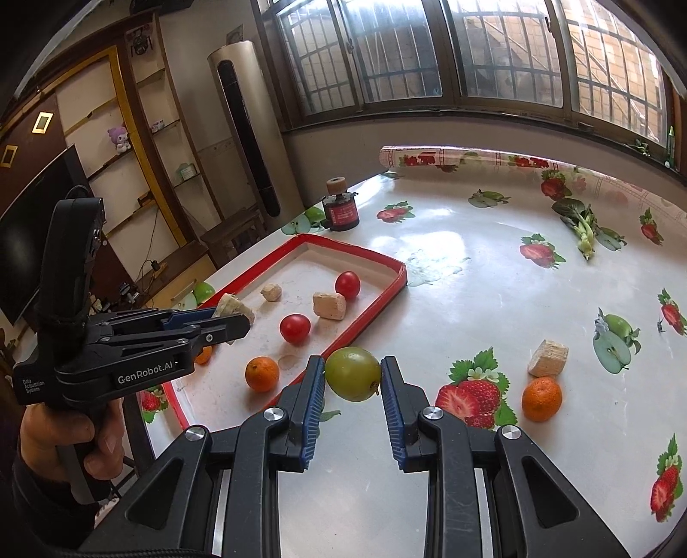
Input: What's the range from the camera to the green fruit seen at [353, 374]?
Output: Maybe 11.1 centimetres.
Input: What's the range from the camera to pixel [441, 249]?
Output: Maybe 36.5 centimetres.
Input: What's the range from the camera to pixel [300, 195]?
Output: Maybe 228.7 centimetres.
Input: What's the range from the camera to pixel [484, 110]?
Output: Maybe 94.0 centimetres.
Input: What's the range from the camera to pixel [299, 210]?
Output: Maybe 213.4 centimetres.
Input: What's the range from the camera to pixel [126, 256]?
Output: Maybe 150.1 centimetres.
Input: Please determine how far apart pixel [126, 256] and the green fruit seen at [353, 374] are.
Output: Looks like 226.6 centimetres.
